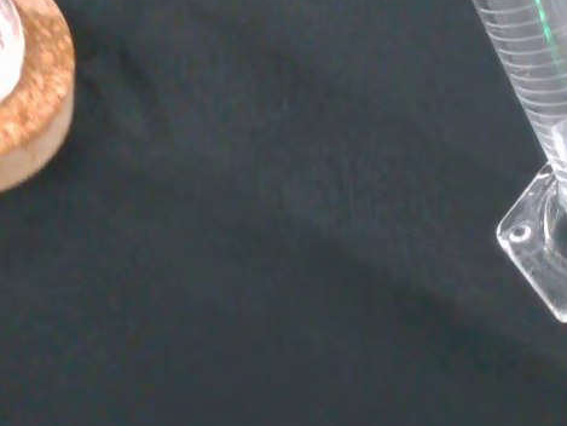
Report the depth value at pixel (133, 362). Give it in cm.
About 24.7 centimeters from the camera.
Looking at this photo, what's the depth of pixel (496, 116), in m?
Somewhere near 0.331 meters.
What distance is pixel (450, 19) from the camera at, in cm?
Around 34.4 centimeters.
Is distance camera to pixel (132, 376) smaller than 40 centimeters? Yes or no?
Yes.
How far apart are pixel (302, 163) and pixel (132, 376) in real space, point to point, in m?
Straight line: 0.104 meters.
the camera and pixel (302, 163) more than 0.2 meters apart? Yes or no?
Yes.
